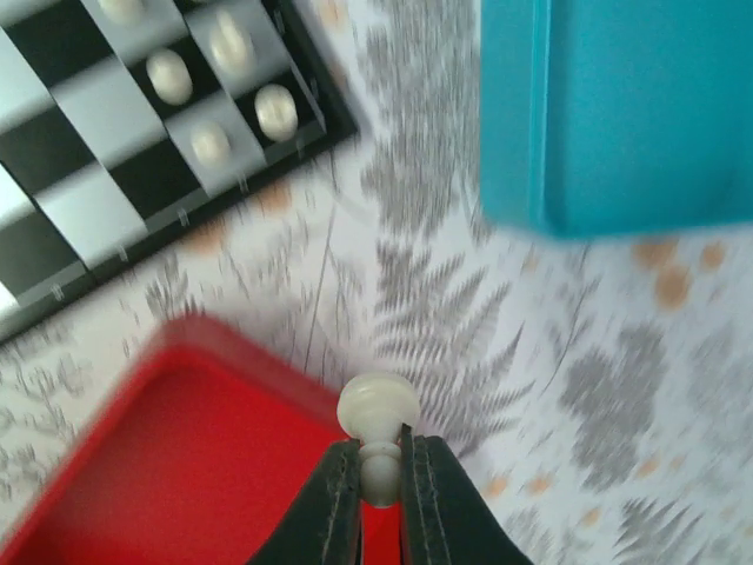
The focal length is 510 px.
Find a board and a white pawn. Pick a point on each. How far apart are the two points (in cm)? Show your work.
Board: at (91, 120), depth ≈ 21.3 cm
White pawn: at (170, 79), depth ≈ 21.6 cm
Difference across the image ≈ 3.8 cm
Depth difference = 21.6 - 21.3 = 0.3 cm
Straight-line distance = sqrt(difference across the image^2 + depth difference^2) = sqrt(3.8^2 + 0.3^2) = 3.8 cm
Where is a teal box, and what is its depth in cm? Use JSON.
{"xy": [658, 99], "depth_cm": 30.6}
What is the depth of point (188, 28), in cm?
21.5
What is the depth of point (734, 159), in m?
0.33
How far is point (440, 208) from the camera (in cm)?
28.6
